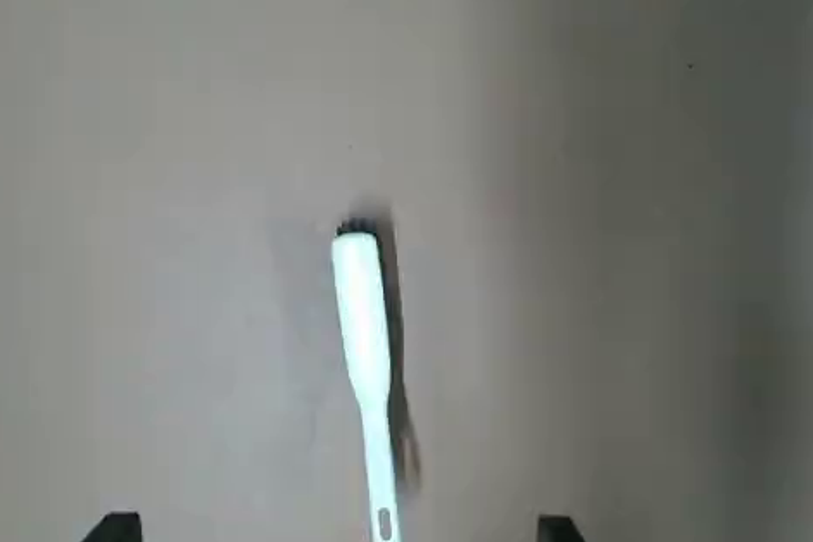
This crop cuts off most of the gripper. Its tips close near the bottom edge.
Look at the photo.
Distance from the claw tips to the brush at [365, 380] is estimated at 420 millimeters.
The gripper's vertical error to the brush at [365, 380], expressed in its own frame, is 63 millimeters down.
